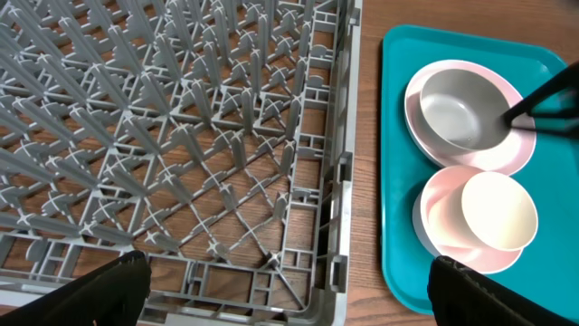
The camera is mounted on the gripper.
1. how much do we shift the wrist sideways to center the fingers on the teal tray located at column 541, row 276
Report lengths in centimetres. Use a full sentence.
The left/right displacement of the teal tray located at column 541, row 276 relative to the tool tip is 30.5 cm to the right.
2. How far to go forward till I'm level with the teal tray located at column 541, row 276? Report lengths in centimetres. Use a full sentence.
The fingertips would draw level with the teal tray located at column 541, row 276 after a forward move of 18.7 cm.
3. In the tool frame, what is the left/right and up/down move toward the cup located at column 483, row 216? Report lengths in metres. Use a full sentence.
The in-plane displacement from the gripper axis to the cup located at column 483, row 216 amounts to 0.185 m to the right and 0.096 m down.
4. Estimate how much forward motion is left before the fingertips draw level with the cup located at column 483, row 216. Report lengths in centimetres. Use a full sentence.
The fingertips would draw level with the cup located at column 483, row 216 after a forward move of 15.8 cm.
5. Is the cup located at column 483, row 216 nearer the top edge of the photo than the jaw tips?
Yes.
